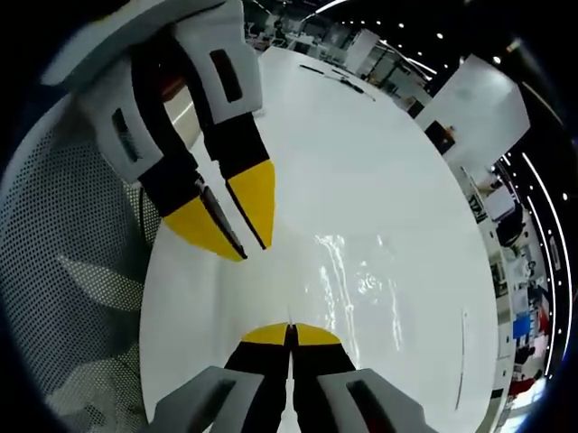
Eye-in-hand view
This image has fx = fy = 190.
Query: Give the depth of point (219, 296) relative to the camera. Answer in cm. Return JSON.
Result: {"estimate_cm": 16.1}
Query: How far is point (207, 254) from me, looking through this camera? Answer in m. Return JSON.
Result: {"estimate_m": 0.174}
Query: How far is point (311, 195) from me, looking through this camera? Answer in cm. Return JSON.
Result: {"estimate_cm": 25.7}
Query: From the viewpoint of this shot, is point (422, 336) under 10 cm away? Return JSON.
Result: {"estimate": false}
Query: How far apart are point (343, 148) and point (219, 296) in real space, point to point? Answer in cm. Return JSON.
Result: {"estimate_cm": 34.5}
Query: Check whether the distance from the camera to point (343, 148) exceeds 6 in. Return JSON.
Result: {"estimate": true}
